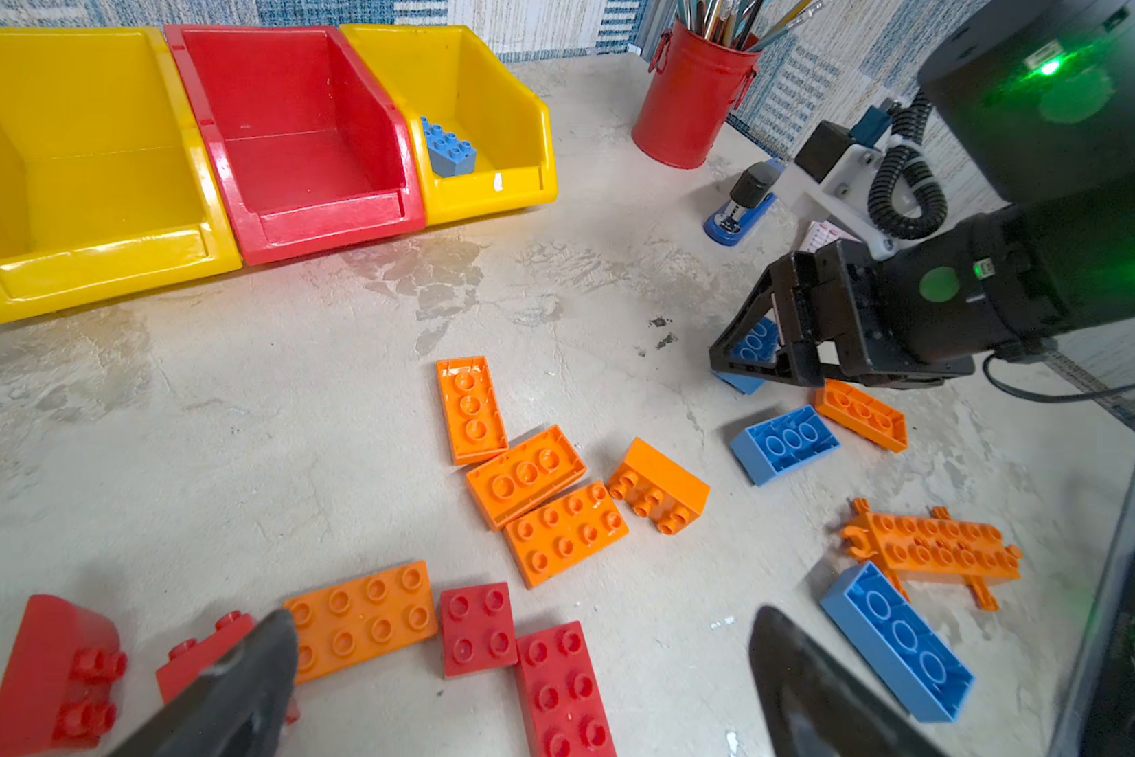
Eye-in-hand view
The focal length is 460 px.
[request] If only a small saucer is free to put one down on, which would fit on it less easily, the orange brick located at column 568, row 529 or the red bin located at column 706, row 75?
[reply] the red bin
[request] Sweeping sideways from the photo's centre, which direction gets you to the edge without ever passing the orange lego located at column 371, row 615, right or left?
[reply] right
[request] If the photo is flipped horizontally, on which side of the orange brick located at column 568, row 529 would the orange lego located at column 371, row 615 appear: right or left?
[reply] right
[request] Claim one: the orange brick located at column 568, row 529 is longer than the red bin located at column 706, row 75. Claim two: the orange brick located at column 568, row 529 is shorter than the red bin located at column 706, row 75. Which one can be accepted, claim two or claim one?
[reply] claim two
